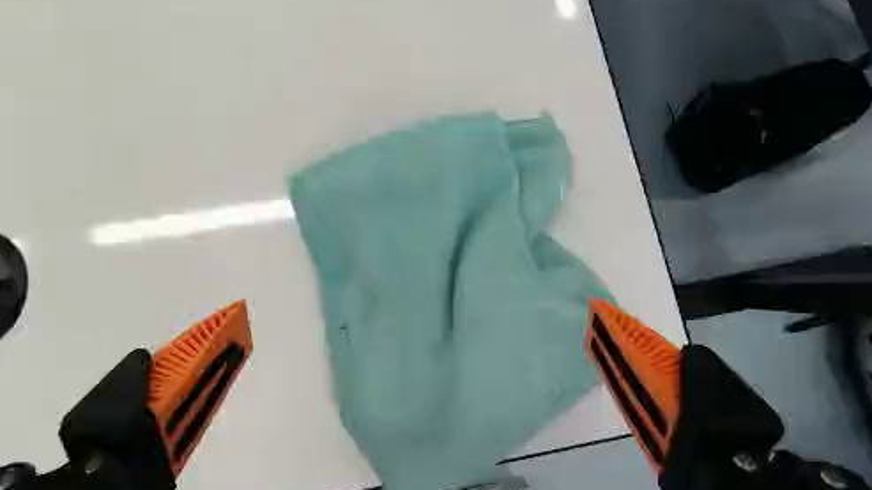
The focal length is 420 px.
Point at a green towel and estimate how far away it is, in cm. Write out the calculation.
Position in the image: (453, 305)
Opposite edges: (411, 128), (502, 457)
Span in pixels = √((502 - 411)² + (457 - 128)²) = 341 px
Physical span ≈ 22.8 cm
Distance from the camera = focal length · physical span / span in pixels = 420 · 22.8 / 341 = 28.1 cm
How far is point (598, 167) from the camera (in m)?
0.318
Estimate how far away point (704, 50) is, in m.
1.186
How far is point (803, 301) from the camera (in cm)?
82.5
